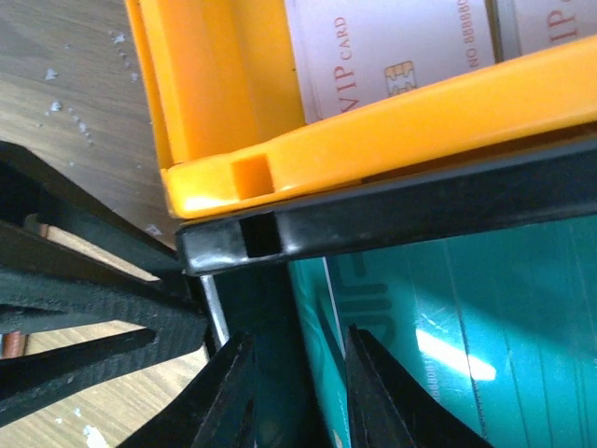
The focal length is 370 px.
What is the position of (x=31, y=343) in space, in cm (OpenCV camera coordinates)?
(-15.4, 6.7, 20.7)

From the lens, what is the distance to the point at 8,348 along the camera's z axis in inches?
8.04

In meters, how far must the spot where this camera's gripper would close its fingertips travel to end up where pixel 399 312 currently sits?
0.038

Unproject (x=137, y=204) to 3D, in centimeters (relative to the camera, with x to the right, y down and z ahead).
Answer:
(-7.5, -0.9, 16.8)

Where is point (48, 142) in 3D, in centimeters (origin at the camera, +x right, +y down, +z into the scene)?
(-12.7, -4.2, 18.1)

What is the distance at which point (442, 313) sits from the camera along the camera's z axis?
0.371 feet

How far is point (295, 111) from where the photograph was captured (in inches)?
5.03

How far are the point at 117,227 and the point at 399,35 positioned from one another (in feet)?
0.354

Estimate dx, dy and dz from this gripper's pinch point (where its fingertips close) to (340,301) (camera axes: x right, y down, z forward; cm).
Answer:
(1.3, -0.8, 2.6)

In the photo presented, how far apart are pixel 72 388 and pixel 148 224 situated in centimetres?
8.0

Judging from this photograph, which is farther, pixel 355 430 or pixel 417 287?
pixel 417 287

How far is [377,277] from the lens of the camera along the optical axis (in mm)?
116

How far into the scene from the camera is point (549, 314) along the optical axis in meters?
0.103

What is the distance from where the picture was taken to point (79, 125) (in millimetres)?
173

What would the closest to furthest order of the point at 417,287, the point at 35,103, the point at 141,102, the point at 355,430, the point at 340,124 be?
the point at 340,124 < the point at 355,430 < the point at 417,287 < the point at 141,102 < the point at 35,103

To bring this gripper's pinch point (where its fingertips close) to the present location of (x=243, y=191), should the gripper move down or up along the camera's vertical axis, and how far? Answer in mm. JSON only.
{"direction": "up", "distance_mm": 40}

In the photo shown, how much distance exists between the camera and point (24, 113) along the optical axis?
18.4 cm

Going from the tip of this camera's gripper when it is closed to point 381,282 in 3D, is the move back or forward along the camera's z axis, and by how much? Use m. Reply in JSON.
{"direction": "forward", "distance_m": 0.020}

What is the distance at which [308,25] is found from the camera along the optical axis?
0.121 m

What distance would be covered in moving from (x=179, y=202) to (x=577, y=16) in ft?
0.375

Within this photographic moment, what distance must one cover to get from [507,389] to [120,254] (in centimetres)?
13.2

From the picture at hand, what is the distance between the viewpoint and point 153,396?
181 millimetres

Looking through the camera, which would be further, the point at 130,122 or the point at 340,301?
the point at 130,122

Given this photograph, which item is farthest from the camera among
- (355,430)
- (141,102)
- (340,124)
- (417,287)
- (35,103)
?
(35,103)

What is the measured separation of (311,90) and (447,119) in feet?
0.238

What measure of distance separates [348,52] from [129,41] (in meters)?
0.103
